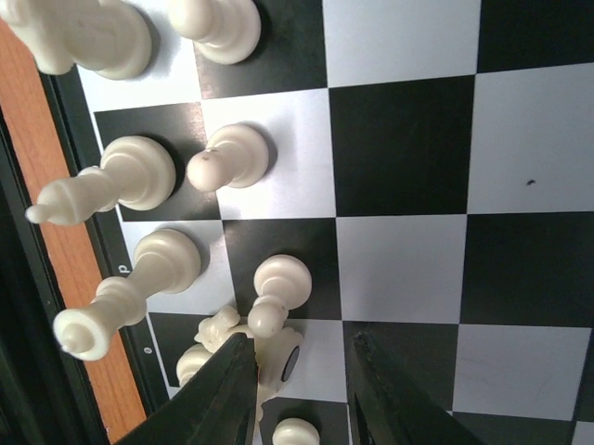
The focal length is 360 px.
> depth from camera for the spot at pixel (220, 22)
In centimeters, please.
6.8 centimeters.
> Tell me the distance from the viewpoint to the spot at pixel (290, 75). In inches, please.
3.3 inches.
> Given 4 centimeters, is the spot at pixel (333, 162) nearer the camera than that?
No.
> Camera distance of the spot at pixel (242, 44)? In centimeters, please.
7.8 centimeters.
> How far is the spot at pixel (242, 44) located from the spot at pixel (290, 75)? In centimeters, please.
1.2 centimeters.
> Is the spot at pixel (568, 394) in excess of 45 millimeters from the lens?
Yes.
